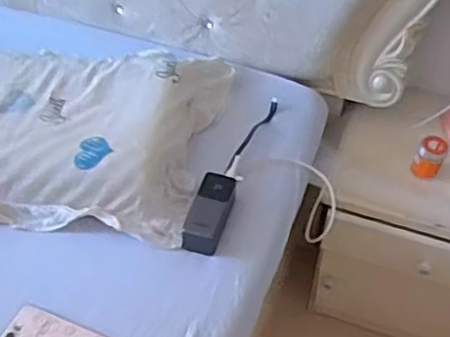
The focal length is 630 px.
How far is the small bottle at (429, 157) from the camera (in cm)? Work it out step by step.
Edge pixels: (439, 136), (418, 178)
Physical size ≈ 8.7 cm
Apparent size = sqrt((439 - 418)^2 + (178 - 136)^2) = 47 px
Depth = focal length * physical size / apparent size = 630 * 8.7 / 47 = 116.6 cm
